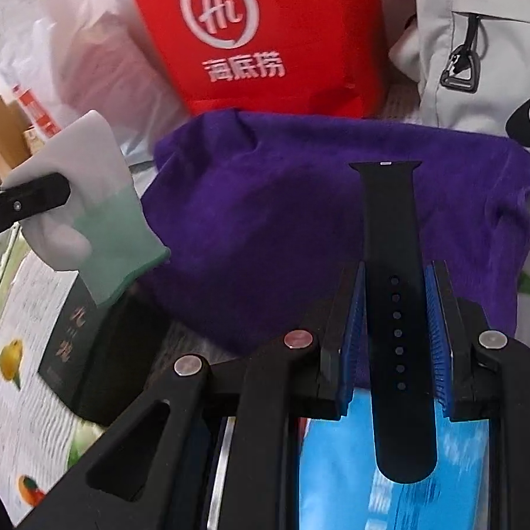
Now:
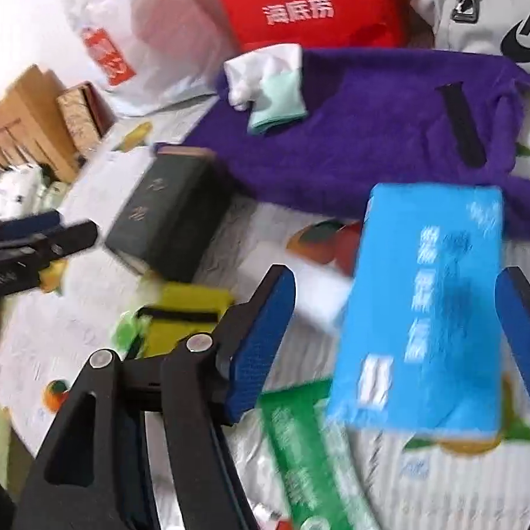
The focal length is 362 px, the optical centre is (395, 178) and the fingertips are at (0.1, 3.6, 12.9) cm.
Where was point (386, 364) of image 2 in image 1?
out of view
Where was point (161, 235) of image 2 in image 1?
[88, 378]
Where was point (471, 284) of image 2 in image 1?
out of view
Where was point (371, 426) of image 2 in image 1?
out of view
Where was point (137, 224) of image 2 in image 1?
[63, 365]
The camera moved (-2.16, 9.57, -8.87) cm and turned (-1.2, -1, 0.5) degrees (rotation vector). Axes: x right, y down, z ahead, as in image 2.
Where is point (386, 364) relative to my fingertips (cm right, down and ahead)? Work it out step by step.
In image 1: out of view, so can't triangulate
Depth by eye ≈ 16.5 cm
Right of the camera ≈ -0.5 cm
Down from the camera ≈ 9.4 cm
From the fingertips = (right, down, depth) − fingertips = (-0.5, 9.4, 16.5) − (0.1, 3.6, 12.9) = (-0.6, 5.8, 3.6) cm
Between the fingers? no
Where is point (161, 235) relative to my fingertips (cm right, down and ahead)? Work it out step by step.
In image 1: (88, 378)
Lens distortion: too large to triangulate
Depth by eye ≈ 24.1 cm
Right of the camera ≈ -18.6 cm
Down from the camera ≈ 4.5 cm
From the fingertips = (right, down, depth) − fingertips = (-18.6, 4.5, 24.1) − (0.1, 3.6, 12.9) = (-18.7, 0.9, 11.2) cm
Between the fingers? no
